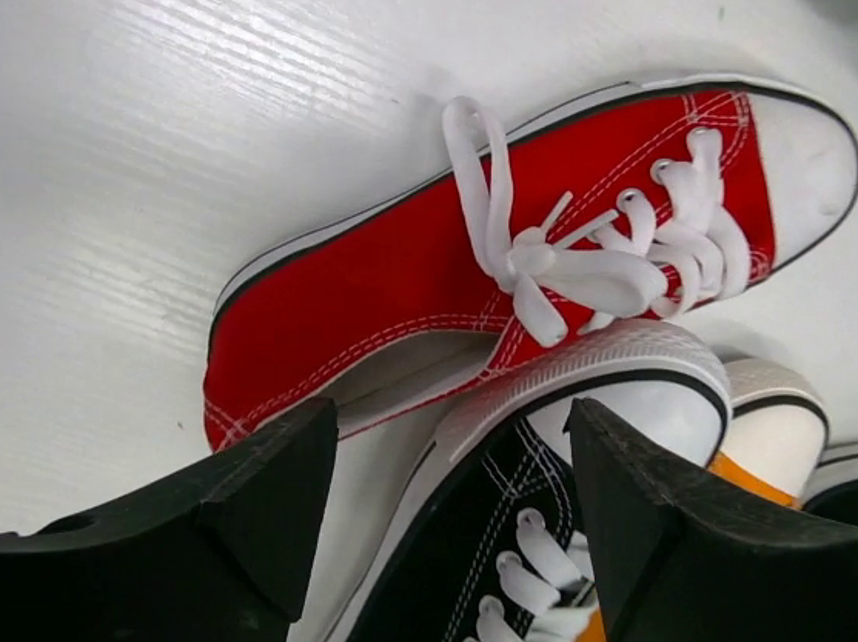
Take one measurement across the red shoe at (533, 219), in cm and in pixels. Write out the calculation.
True size ≈ 22.9 cm
Edges: (211, 336), (832, 111)
Size in the image = √((832 − 211)² + (336 − 111)²) = 661 px
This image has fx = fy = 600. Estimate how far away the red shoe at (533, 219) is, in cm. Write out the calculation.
Depth = focal length × true size / size in the image = 600 × 22.9 / 661 = 20.8 cm
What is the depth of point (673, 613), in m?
0.07
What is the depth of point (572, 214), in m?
0.19
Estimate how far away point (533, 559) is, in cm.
19.4
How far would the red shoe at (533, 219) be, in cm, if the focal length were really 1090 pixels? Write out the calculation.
Depth = focal length × true size / size in the image = 1090 × 22.9 / 661 = 37.8 cm
